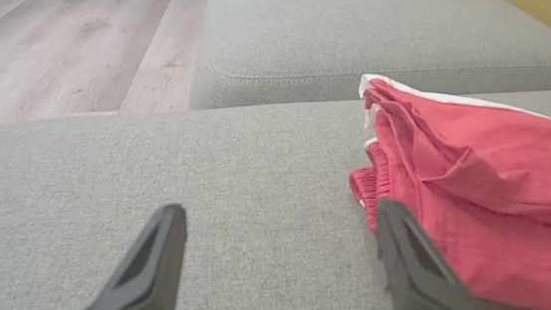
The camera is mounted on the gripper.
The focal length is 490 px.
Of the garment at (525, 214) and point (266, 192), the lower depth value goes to the garment at (525, 214).
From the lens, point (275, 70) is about 635 millimetres away.
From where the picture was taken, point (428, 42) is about 666 millimetres away.
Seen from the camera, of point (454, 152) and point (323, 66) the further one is point (323, 66).
